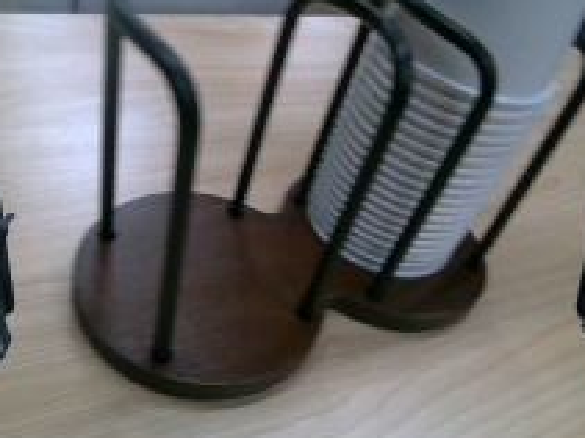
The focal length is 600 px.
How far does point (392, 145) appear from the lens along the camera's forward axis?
0.818 feet

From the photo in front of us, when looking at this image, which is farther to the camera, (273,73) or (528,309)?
(528,309)

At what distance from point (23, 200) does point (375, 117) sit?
6.53 inches

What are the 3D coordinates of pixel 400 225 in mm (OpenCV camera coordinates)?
(46, 3, 268)

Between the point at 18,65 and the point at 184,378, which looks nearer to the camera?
the point at 184,378

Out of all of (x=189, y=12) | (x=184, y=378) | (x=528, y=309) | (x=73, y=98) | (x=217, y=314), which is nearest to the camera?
(x=184, y=378)

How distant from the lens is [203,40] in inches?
17.69

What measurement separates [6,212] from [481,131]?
207 millimetres

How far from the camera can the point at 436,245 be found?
0.279 m

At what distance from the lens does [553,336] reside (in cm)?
30.5

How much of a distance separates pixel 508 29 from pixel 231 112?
20.3 cm

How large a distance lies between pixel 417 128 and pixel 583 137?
1.028 ft

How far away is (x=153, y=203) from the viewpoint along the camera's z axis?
0.912 ft

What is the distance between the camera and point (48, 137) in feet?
1.027

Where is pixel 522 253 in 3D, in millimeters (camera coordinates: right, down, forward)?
(127, 19, 350)

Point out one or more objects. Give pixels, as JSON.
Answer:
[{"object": "dark wire cup holder", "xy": [201, 303]}]

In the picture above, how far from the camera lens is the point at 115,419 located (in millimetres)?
208

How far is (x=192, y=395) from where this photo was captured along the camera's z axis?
221mm
